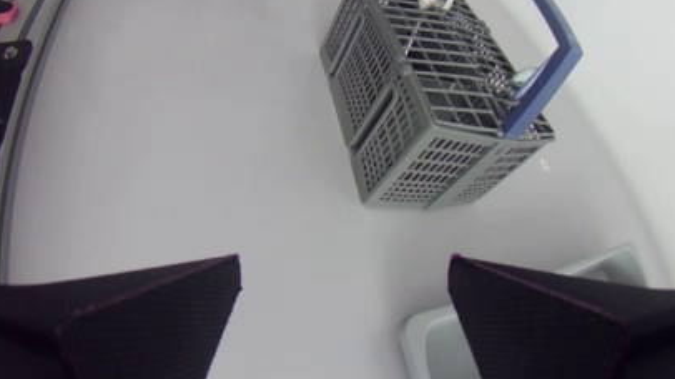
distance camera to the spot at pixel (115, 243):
0.24 m
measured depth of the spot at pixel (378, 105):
0.30 m
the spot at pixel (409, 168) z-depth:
0.28 m
